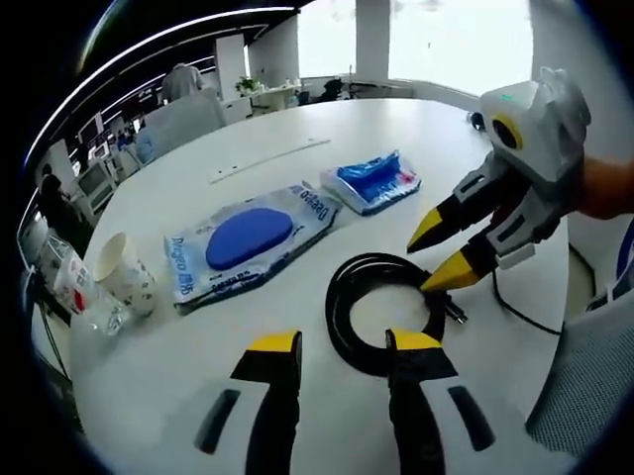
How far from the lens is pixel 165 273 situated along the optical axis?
0.202 metres

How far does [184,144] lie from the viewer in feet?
2.121

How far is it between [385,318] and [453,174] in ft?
1.077

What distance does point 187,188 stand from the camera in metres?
0.352

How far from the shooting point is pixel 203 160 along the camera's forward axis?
454mm

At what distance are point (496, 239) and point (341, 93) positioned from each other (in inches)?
105.23

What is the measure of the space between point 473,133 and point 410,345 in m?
0.921

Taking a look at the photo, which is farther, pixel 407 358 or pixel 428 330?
pixel 428 330

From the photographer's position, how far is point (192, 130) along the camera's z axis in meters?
0.806

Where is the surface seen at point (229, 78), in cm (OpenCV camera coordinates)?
(-264.8, -406.4, 342.8)

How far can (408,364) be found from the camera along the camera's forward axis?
0.237ft

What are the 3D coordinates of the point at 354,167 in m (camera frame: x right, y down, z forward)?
(0.028, -0.123, 0.324)

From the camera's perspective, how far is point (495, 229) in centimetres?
11.9

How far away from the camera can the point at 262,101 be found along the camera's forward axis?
3753mm

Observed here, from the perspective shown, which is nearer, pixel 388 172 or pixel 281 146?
pixel 388 172

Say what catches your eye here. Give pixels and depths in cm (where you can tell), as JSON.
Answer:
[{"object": "shared coiled cable", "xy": [381, 312]}, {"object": "white counter", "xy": [188, 361], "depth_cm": 13.4}]

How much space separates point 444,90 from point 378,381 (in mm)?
2541
